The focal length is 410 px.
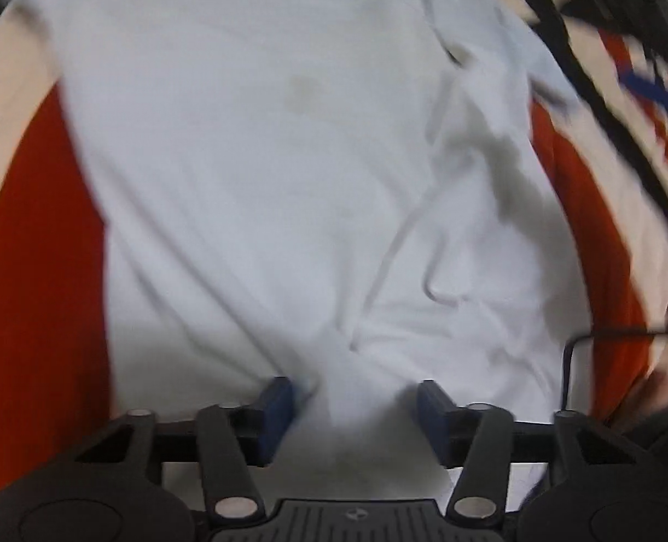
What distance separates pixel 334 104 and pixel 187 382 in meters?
0.163

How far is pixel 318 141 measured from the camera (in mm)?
204

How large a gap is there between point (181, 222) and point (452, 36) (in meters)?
0.262

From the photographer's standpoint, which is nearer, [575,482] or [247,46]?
[575,482]

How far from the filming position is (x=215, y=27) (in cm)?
22.8

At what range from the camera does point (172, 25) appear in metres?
0.220

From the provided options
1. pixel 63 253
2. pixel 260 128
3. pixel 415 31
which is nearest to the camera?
pixel 63 253

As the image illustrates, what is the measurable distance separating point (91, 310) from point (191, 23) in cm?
19.2

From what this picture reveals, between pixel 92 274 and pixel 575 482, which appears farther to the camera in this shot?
pixel 92 274

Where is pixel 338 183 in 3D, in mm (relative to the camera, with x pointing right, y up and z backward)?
(2, 42, -197)

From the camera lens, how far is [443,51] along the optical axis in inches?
10.94

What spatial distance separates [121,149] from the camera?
0.181 meters

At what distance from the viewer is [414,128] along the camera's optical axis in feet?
0.752

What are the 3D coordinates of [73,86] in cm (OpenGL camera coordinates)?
(-15.0, 10.8, -18.5)

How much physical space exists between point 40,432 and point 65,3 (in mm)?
304

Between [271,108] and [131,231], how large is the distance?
0.096 meters

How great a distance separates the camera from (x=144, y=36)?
21.1 cm

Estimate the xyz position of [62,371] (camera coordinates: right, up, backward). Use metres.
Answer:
(-0.115, -0.040, -0.143)

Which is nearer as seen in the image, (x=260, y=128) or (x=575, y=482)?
(x=575, y=482)

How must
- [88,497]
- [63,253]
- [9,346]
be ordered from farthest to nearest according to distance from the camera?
[63,253], [9,346], [88,497]

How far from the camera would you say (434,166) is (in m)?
0.221

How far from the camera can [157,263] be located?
0.561 ft

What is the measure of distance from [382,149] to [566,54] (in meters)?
0.411
